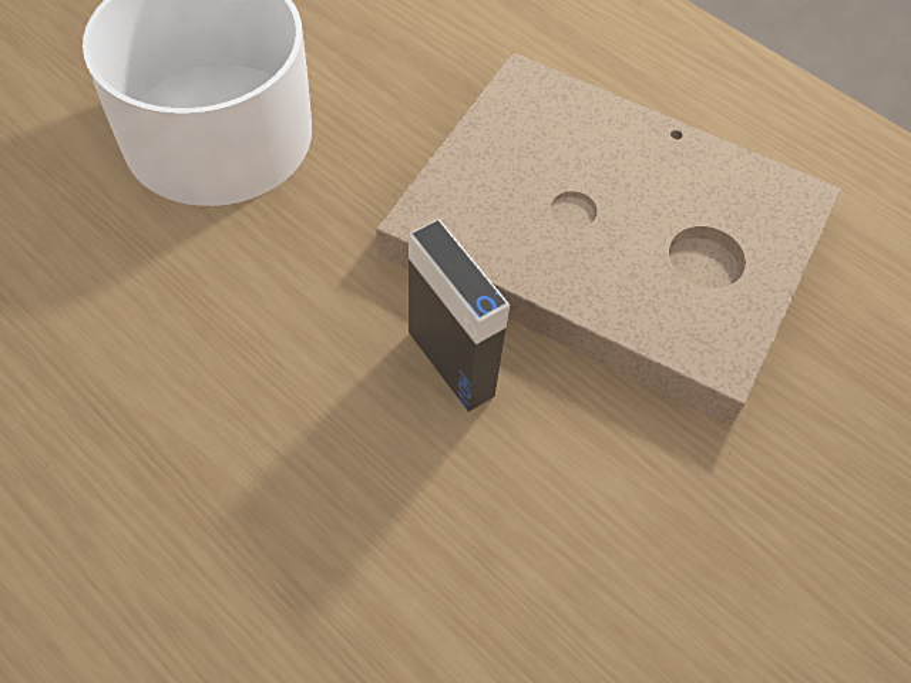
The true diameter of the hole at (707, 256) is 31 millimeters.
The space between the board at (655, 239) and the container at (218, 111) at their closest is 55 millimeters.
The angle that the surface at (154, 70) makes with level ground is 88°.
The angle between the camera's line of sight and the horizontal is 59°.
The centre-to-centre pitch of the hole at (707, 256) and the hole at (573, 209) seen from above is 57 millimeters.
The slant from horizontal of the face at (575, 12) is 0°.
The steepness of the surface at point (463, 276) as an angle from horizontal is 0°.
